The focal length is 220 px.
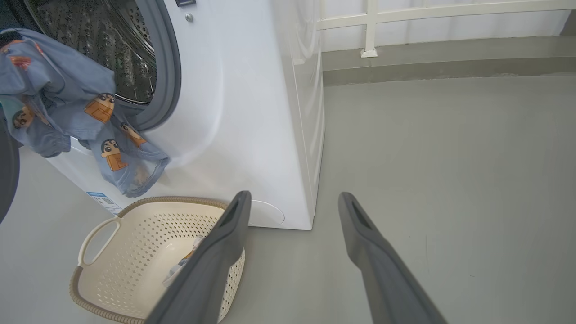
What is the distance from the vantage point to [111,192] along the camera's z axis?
1.725ft

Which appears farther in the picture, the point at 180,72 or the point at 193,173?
the point at 193,173

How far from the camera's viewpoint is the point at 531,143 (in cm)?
56.9

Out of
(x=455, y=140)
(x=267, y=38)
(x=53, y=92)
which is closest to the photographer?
(x=267, y=38)

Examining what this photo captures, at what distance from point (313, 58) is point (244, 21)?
0.858 feet

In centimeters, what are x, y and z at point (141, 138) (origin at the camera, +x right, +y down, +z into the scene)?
(-24.5, -3.7, 36.0)

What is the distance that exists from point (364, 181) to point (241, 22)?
1.585 feet

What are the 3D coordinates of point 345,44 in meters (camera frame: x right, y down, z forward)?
(0.261, -0.538, 1.016)

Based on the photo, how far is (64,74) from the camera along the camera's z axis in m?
0.265

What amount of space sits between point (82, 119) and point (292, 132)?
0.925ft

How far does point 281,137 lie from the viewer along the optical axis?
310 mm

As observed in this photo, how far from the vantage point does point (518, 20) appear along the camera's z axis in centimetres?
85.0

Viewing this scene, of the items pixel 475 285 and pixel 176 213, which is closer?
pixel 475 285

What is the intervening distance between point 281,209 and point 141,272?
1.226 feet

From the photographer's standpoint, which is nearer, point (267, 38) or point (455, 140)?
point (267, 38)

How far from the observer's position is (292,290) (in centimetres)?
42.5

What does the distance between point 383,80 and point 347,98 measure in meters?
0.177

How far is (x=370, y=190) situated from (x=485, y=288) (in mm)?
277

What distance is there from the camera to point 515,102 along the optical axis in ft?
2.280

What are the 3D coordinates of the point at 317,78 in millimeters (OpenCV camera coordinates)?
(64, -187, 500)

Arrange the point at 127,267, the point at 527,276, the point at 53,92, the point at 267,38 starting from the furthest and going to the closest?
the point at 127,267 > the point at 527,276 > the point at 53,92 > the point at 267,38

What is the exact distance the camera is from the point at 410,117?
28.94 inches

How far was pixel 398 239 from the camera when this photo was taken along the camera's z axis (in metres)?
0.459
